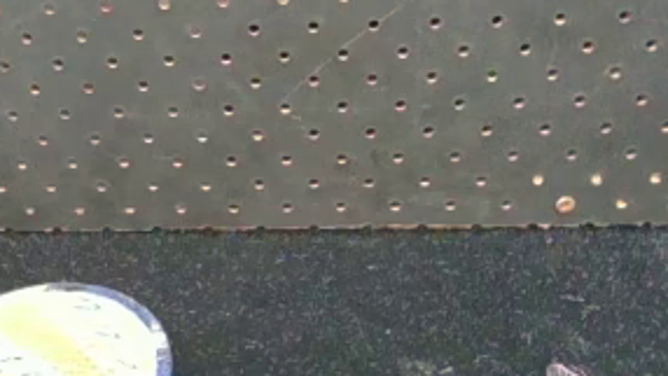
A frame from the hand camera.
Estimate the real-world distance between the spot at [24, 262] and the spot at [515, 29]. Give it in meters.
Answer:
Best guess: 0.25 m.
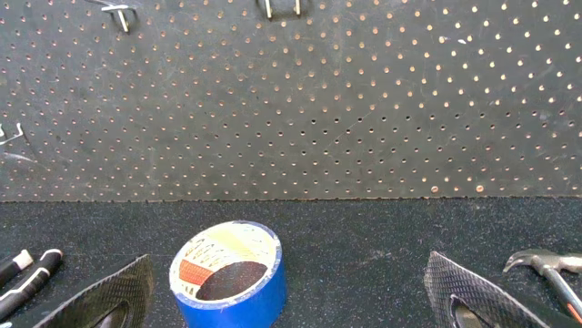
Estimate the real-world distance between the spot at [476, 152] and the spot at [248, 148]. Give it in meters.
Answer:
Best guess: 0.26 m.
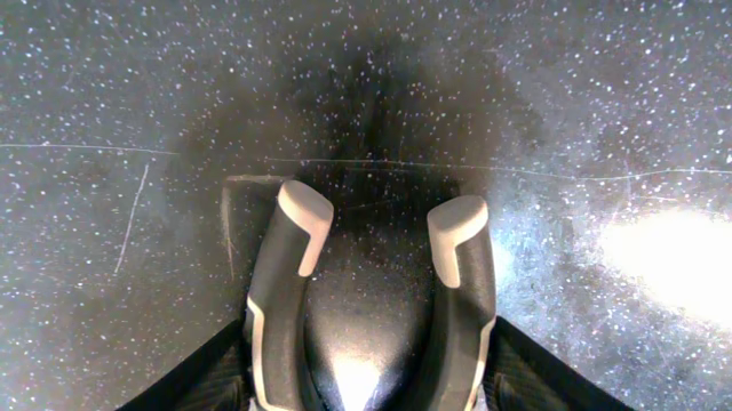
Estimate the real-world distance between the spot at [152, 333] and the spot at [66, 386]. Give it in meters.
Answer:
Best guess: 0.03 m.
